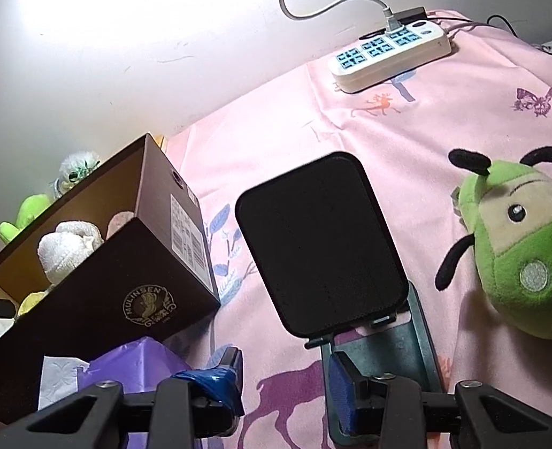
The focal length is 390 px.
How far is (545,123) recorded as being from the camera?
30.8cm

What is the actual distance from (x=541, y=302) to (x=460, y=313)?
0.208ft

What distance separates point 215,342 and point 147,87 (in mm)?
542

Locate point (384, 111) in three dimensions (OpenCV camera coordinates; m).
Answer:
(0.124, -0.133, 0.439)

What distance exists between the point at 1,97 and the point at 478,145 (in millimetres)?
814

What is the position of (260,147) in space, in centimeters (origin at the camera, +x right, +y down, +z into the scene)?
(-2.1, -10.3, 52.8)

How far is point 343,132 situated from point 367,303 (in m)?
0.290

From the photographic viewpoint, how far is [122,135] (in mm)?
730

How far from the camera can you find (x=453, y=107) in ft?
1.284

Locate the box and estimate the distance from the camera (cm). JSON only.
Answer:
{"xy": [119, 287], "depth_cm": 29.8}

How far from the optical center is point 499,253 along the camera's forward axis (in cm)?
18.0

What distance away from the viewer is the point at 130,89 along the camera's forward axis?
2.230ft

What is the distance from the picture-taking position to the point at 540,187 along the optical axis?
0.184 meters

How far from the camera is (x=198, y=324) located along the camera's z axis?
340 millimetres

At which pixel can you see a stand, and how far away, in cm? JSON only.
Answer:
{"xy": [328, 244], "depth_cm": 20.0}

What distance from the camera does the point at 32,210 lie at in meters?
0.706

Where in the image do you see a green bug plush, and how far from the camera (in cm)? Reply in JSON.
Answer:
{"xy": [542, 255], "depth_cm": 15.8}

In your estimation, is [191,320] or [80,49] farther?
[80,49]

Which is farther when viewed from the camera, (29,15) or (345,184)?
(29,15)

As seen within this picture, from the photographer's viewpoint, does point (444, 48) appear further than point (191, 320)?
Yes
